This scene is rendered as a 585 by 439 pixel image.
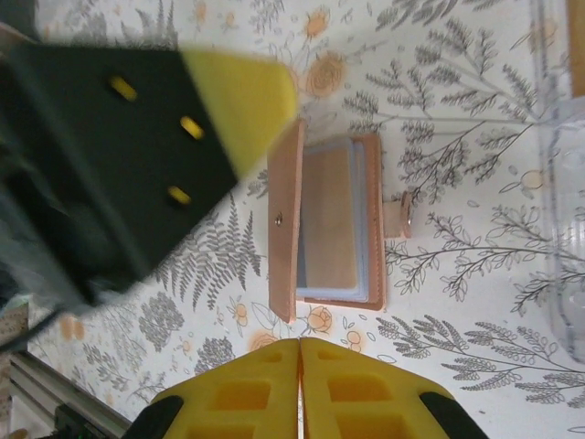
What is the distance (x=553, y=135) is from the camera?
161 mm

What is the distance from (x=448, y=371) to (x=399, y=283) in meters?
0.052

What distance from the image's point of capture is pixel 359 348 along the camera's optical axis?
218 mm

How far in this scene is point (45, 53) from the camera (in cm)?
7.3

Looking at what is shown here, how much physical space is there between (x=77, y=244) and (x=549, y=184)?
0.618 ft

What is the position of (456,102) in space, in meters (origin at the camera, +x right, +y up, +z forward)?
(0.085, 0.061, 0.187)

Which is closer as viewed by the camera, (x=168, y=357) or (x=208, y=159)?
(x=208, y=159)

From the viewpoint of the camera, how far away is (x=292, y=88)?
0.110 m

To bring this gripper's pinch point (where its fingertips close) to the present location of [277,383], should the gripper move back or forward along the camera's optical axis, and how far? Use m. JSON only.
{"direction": "back", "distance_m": 0.025}

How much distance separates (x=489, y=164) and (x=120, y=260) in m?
0.170

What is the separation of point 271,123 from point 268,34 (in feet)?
0.661

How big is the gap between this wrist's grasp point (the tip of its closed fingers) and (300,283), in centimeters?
14.3

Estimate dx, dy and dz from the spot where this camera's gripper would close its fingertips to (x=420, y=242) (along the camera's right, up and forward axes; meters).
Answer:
(0.068, 0.023, 0.104)

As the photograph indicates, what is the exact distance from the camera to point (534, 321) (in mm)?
165

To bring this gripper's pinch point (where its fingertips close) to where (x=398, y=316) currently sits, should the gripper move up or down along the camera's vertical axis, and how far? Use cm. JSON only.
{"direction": "down", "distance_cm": 2.0}

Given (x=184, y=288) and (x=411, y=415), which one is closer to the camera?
(x=411, y=415)

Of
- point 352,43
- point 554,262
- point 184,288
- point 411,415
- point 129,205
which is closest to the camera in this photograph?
point 411,415

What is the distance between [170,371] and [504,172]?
319mm

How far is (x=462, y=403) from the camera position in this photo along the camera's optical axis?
0.183 m

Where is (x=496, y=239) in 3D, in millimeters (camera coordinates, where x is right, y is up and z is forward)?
(99, -10, 175)

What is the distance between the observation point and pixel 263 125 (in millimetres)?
96

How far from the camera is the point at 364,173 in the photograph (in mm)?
217

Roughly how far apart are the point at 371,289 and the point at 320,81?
139mm

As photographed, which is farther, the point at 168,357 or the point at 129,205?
the point at 168,357

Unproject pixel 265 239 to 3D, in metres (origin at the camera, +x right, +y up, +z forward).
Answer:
(-0.022, -0.015, 0.264)

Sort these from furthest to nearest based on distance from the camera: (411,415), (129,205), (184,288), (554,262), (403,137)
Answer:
(184,288) > (403,137) > (554,262) > (129,205) > (411,415)

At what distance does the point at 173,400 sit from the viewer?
0.063 m
